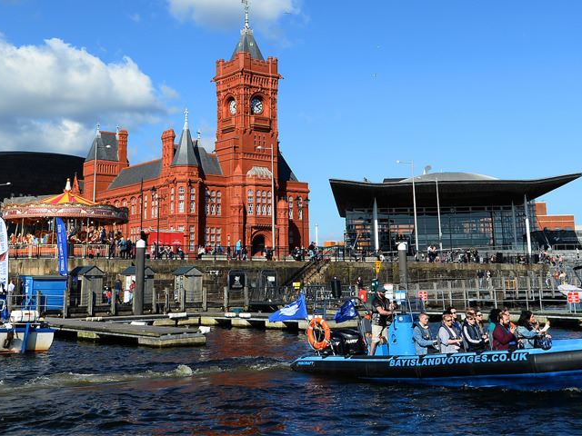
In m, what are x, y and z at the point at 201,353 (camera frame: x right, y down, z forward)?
(-3.49, 5.30, 23.98)

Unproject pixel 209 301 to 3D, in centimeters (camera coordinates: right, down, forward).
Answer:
(-627, 641, 4741)

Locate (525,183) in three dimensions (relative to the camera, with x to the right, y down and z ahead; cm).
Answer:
(2513, -366, 6523)

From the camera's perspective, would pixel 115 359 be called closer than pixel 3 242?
Yes

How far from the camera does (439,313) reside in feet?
113

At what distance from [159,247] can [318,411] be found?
1722 inches

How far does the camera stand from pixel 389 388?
1688cm

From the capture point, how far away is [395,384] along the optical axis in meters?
17.2

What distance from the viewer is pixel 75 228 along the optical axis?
5362 cm

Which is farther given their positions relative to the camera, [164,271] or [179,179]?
[179,179]

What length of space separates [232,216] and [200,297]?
108ft

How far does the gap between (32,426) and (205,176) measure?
213 feet

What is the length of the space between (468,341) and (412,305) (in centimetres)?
2088

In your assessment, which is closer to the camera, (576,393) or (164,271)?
(576,393)

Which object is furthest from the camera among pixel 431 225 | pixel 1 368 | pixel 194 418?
pixel 431 225

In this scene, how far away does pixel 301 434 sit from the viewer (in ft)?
41.5

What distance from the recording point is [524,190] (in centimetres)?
6753

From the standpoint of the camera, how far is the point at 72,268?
47350mm

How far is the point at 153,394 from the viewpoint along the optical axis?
16326 millimetres

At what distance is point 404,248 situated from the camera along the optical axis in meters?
40.5

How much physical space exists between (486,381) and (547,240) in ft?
226

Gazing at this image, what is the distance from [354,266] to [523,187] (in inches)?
973

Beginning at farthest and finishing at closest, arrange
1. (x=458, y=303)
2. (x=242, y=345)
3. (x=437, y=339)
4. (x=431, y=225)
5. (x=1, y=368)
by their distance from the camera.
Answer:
(x=431, y=225)
(x=458, y=303)
(x=242, y=345)
(x=1, y=368)
(x=437, y=339)
